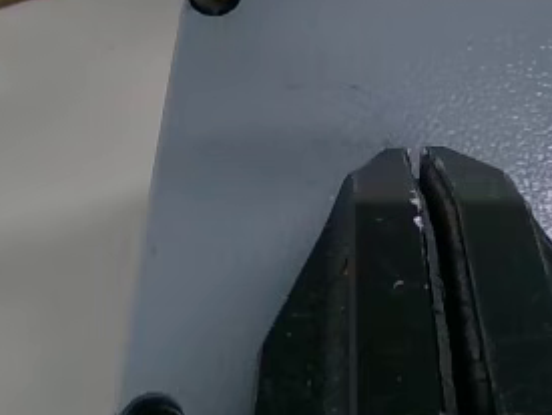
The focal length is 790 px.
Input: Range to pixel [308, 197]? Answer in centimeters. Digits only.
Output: 10.2
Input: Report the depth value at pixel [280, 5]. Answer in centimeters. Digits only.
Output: 11.4
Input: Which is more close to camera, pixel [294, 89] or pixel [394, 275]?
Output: pixel [394, 275]
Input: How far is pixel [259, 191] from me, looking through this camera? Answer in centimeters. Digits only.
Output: 10.3
